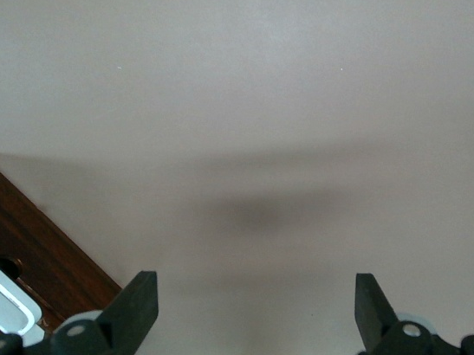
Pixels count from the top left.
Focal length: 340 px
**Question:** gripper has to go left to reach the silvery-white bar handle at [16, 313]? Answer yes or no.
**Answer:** Yes.

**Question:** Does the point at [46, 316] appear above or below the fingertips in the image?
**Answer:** Below.

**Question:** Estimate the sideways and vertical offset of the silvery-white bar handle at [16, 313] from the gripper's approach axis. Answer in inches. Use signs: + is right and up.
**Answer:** [-12.0, -7.1]

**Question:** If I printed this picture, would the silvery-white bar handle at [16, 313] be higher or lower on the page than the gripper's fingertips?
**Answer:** Lower.

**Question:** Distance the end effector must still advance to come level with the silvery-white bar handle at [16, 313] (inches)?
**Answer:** 8.6

